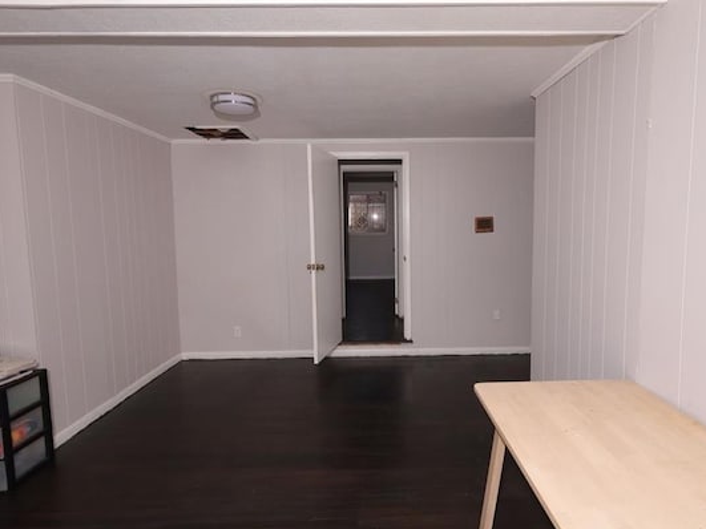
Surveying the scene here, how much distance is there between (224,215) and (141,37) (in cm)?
236

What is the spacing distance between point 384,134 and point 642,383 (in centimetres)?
286

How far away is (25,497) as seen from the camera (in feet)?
7.01

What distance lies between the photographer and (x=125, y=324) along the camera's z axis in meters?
3.28

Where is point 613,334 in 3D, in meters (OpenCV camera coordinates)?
(1.10, 0.29, 1.64)

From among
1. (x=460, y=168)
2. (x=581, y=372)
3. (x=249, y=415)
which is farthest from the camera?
(x=460, y=168)

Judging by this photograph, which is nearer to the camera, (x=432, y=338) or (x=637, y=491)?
(x=637, y=491)

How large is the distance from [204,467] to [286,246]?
84.5 inches

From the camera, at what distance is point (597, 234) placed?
1.75 metres

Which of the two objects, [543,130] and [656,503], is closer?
[656,503]

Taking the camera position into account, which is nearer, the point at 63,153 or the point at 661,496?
the point at 661,496

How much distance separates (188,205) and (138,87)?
1.69 m

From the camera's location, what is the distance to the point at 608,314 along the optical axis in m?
1.68

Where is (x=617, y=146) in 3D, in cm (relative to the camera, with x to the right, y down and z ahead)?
(108, -48, 159)

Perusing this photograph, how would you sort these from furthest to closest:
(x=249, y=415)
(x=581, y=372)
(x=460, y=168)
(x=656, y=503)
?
1. (x=460, y=168)
2. (x=249, y=415)
3. (x=581, y=372)
4. (x=656, y=503)

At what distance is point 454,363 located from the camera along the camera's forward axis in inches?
148

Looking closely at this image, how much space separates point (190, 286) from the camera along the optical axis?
4064 mm

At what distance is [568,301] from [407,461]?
124 centimetres

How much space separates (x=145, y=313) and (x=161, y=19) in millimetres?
2651

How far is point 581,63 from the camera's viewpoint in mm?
1881

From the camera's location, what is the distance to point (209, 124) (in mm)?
3273

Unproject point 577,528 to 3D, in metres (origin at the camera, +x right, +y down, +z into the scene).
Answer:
(0.47, 0.55, 0.82)

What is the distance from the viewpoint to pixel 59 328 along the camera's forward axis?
8.56 feet
